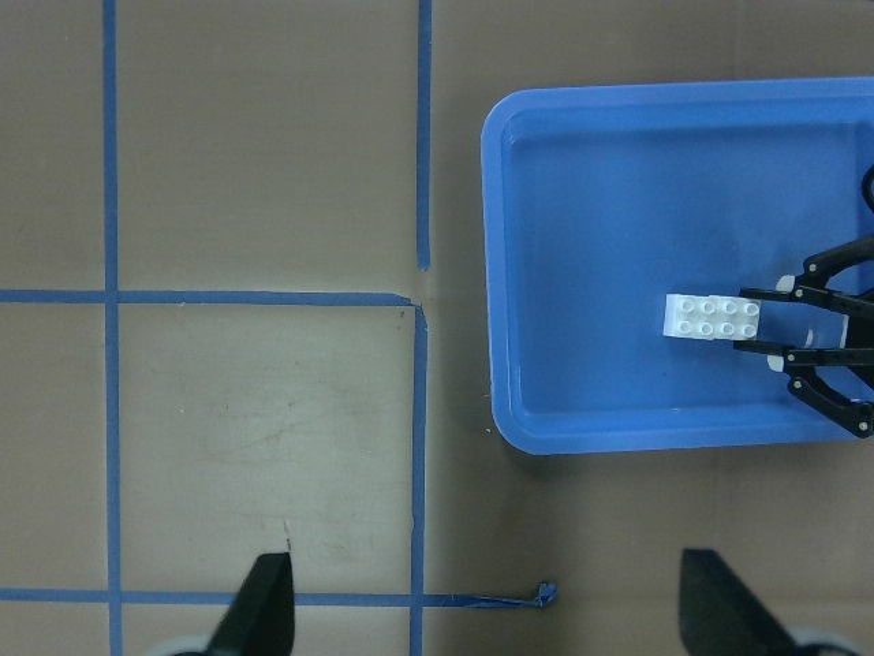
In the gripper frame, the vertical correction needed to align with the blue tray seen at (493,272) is 0.065 m up.
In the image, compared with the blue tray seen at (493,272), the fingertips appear lower.
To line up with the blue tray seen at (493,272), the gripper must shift right.
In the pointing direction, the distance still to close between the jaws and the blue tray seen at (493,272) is 0.313 m.
